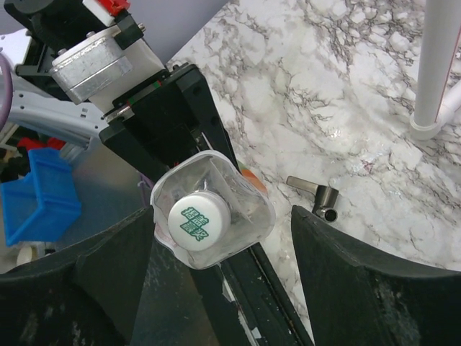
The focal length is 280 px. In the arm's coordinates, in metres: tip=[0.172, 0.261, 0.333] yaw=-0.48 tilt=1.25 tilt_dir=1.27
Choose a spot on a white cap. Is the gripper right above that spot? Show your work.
White cap: at (199, 218)
Spot straight below the gripper: (221, 212)
Error right in the picture ≈ -0.006 m
Error up in the picture ≈ -0.004 m
Picture right, in the arm's axes = (cos(yaw), sin(yaw)) = (cos(-0.48), sin(-0.48)) = (0.887, -0.462)
Picture up, in the arm's axes = (-sin(yaw), cos(yaw)) = (0.462, 0.887)
Move = error right · picture right + error up · picture up = -0.006 · (0.887, -0.462) + (-0.004) · (0.462, 0.887) = (-0.007, -0.001) m
Goal = tip + move = (0.172, 0.261) + (-0.007, -0.001) = (0.165, 0.260) m
Length of the move = √((-0.007)² + (-0.001)²) = 0.007 m
Lined up (within 0.02 m)? 0.007 < 0.02, so yes
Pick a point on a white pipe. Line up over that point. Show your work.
White pipe: at (442, 21)
Spot straight below the gripper: (221, 212)
Error right in the picture ≈ 0.133 m
Error up in the picture ≈ 0.130 m
Picture right, in the arm's axes = (cos(yaw), sin(yaw)) = (cos(-0.48), sin(-0.48)) = (0.887, -0.462)
Picture up, in the arm's axes = (-sin(yaw), cos(yaw)) = (0.462, 0.887)
Move = error right · picture right + error up · picture up = 0.133 · (0.887, -0.462) + 0.130 · (0.462, 0.887) = (0.178, 0.054) m
Goal = tip + move = (0.172, 0.261) + (0.178, 0.054) = (0.350, 0.315) m
Length of the move = √(0.178² + 0.054²) = 0.186 m
Already lined up (within 0.02 m)? 0.186 ≥ 0.02, so no
